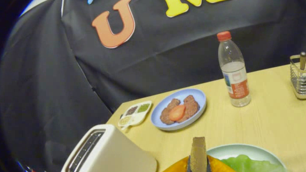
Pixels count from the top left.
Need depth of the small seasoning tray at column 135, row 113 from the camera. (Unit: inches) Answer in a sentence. The z-distance from the camera to the small seasoning tray at column 135, row 113 is 24.1 inches.
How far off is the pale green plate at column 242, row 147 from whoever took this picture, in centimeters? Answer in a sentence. The distance between the lens and the pale green plate at column 242, row 147 is 19.5 centimeters.
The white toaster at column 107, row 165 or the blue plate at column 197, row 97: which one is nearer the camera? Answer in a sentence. Comparing the white toaster at column 107, row 165 and the blue plate at column 197, row 97, the smaller distance from the camera belongs to the white toaster.
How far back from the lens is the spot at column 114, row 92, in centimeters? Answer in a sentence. The distance from the camera to the spot at column 114, row 92 is 99.2 centimeters.
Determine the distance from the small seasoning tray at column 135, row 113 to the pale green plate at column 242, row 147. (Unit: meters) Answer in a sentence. Measured in 3D, the distance from the small seasoning tray at column 135, row 113 to the pale green plate at column 242, row 147 is 0.483 meters.
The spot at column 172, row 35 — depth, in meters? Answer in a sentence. From where the picture was taken, the spot at column 172, row 35 is about 0.662 meters away.
